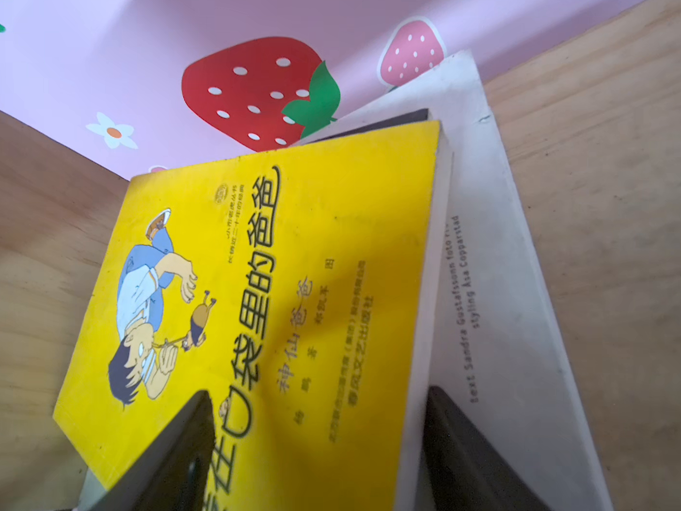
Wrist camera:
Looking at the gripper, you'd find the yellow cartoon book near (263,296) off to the left in this shot.
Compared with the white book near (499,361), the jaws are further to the left in the image.
